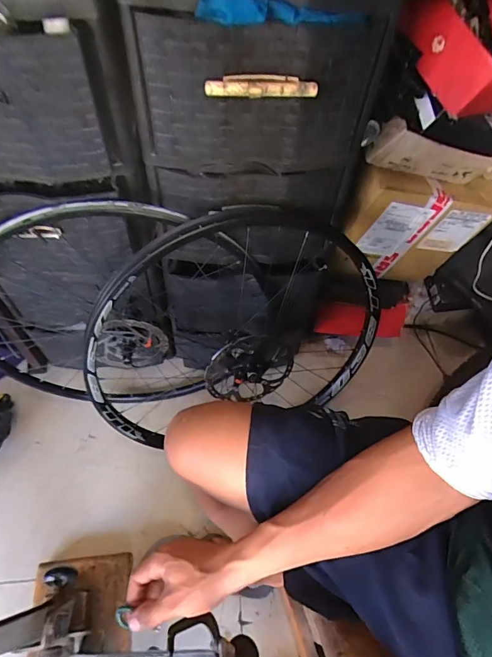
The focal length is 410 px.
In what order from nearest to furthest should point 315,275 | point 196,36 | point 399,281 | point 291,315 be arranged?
point 196,36 < point 315,275 < point 291,315 < point 399,281

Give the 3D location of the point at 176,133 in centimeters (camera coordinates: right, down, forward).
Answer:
(-9.9, -27.7, 58.4)

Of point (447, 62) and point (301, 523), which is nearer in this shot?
point (301, 523)

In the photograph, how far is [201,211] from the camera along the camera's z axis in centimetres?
69.2

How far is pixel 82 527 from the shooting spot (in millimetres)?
911

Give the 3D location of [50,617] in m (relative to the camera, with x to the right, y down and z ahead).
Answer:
(-0.300, 0.442, 0.634)

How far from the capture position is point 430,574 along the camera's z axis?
0.396 m

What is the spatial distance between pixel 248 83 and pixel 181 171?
6.94 inches

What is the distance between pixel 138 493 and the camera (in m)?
0.942

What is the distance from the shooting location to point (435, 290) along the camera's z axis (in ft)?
3.364

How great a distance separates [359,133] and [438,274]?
47.0 cm

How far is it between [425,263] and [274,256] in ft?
1.300

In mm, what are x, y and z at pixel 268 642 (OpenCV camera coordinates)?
(45, 606, 795)

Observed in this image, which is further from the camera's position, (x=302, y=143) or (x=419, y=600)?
(x=302, y=143)

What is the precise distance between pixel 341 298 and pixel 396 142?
395 millimetres

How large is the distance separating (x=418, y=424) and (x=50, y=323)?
2.706ft

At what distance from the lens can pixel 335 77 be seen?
0.526 metres

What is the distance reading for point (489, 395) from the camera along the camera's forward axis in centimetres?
30.1

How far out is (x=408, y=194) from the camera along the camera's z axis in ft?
2.458

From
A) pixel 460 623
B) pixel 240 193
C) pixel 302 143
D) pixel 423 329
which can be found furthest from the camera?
pixel 423 329

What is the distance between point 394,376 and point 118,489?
2.526ft

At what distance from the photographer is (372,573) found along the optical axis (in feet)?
1.382
